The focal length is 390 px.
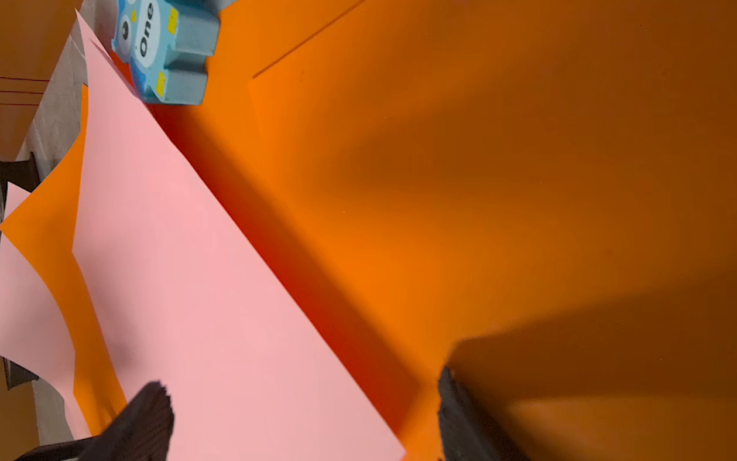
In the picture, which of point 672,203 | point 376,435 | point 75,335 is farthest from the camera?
point 75,335

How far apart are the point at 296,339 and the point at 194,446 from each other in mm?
118

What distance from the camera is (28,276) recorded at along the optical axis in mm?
362

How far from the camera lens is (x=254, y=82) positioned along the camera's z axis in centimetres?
13.9

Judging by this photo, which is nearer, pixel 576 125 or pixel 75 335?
pixel 576 125

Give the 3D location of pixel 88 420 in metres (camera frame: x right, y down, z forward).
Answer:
(-0.275, 0.173, 0.367)

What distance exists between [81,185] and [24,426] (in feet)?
1.961

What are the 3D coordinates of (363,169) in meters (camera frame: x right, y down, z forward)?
(-0.002, -0.017, 0.116)

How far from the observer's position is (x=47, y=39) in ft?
1.017

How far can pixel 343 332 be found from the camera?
13.1cm

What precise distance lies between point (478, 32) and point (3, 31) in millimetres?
414

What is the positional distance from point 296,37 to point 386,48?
3.7 cm

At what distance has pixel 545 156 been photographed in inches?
3.45

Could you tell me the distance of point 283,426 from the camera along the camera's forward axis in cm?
15.5

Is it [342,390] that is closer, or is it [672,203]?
[672,203]

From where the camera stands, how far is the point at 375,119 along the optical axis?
111 millimetres

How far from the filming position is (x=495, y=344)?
102mm

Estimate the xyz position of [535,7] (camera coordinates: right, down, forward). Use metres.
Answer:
(0.034, -0.043, 0.083)

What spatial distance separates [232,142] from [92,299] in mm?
258

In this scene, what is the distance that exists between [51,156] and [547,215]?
0.468 meters

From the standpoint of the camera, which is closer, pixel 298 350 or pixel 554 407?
pixel 554 407

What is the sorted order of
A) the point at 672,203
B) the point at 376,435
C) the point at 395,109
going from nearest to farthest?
the point at 672,203 < the point at 395,109 < the point at 376,435

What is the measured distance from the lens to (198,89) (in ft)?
0.517
